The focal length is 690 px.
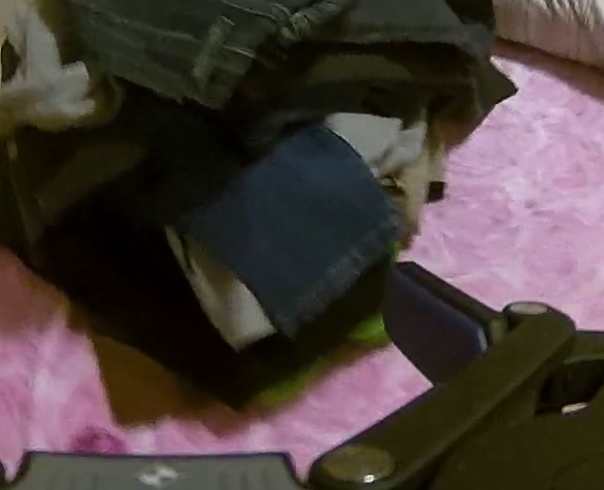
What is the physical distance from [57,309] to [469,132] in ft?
1.681

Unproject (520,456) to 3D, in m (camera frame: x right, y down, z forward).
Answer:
(0.024, 0.023, 0.069)

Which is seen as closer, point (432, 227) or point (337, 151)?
point (337, 151)

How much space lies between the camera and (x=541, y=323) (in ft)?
0.321

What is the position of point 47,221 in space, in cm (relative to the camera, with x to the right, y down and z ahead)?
(-19.2, -1.5, 50.1)

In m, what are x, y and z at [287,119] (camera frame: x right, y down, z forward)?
(-0.011, -0.094, 0.516)

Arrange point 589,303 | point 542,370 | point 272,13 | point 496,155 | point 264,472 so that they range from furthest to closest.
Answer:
point 496,155, point 589,303, point 272,13, point 542,370, point 264,472

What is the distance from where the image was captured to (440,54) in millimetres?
632

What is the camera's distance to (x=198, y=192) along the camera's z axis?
0.505 metres

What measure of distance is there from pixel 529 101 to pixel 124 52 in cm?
60.5

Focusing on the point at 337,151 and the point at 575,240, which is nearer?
the point at 337,151

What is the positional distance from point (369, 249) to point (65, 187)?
23.2 centimetres

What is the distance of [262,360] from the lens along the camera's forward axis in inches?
21.37

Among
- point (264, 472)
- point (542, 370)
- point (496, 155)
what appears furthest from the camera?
point (496, 155)

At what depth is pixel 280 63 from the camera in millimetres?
453

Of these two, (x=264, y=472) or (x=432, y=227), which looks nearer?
(x=264, y=472)

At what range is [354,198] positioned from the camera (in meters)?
0.524

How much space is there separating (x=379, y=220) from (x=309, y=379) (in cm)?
16.0

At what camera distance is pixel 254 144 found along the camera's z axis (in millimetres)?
508

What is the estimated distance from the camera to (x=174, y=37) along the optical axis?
16.90 inches

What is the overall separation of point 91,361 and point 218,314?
15.8 cm

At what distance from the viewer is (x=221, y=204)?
508 mm

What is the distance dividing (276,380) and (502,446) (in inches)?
19.34
